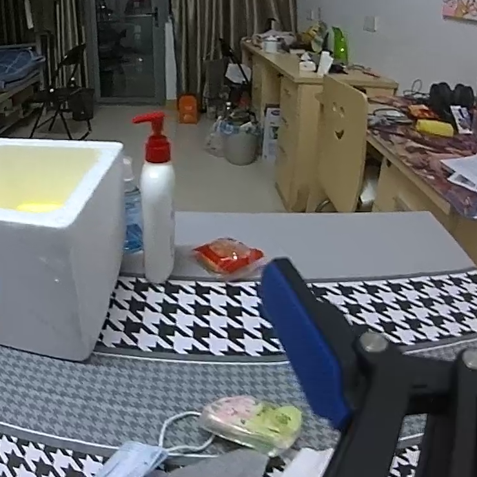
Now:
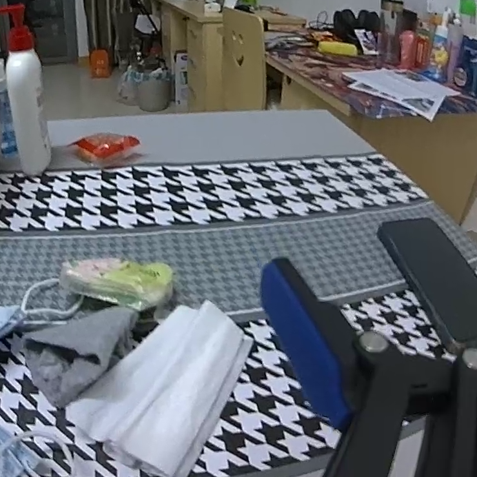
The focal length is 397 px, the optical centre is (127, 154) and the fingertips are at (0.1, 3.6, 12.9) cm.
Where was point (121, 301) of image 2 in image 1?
[257, 446]
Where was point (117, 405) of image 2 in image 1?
out of view
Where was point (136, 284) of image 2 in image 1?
[274, 435]
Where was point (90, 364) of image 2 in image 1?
out of view
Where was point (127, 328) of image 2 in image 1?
[263, 473]
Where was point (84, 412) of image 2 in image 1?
out of view
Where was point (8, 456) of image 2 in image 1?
out of view
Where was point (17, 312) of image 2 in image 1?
[161, 455]
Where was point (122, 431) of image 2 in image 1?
out of view
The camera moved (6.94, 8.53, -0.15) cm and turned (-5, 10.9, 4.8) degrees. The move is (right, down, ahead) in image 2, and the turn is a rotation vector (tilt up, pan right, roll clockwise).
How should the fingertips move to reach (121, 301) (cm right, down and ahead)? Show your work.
Same point in image 1: (257, 446)
Lens distortion: too large to triangulate
Depth ≈ 24.9 cm
Right of the camera ≈ -0.4 cm
Down from the camera ≈ 9.7 cm
Offset = (right, down, depth) - fingertips = (-0.4, 9.7, 24.9) - (0.1, 3.6, 12.9) = (-0.5, 6.1, 12.0) cm
Between the fingers? no
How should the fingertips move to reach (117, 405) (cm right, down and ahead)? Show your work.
Same point in image 1: out of view, so can't triangulate
Depth ≈ 18.3 cm
Right of the camera ≈ -0.6 cm
Down from the camera ≈ 13.5 cm
Offset = (right, down, depth) - fingertips = (-0.6, 13.5, 18.3) - (0.1, 3.6, 12.9) = (-0.7, 9.9, 5.4) cm
Between the fingers? no
